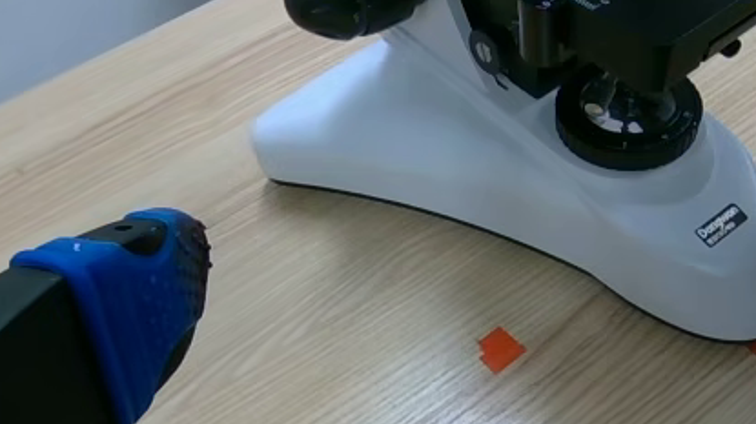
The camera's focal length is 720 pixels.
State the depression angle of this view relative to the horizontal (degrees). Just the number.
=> 48
